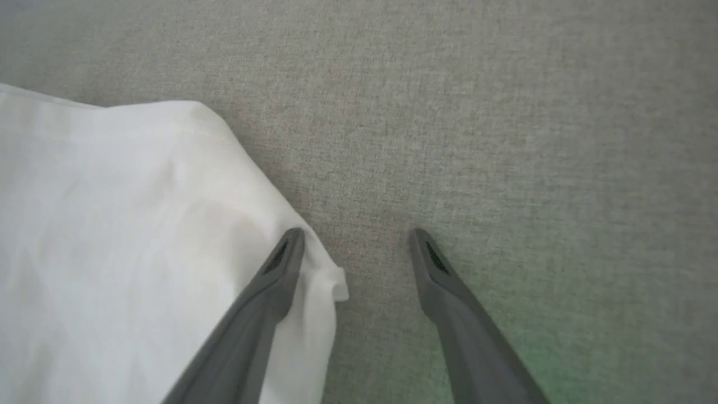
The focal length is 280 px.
sensor-to-spot at (183,183) distance ... 4.8 inches.
camera range to the spot at (598,119) ... 3.7 inches.
more remote of the spot at (440,63) and the spot at (655,337) ... The spot at (440,63).
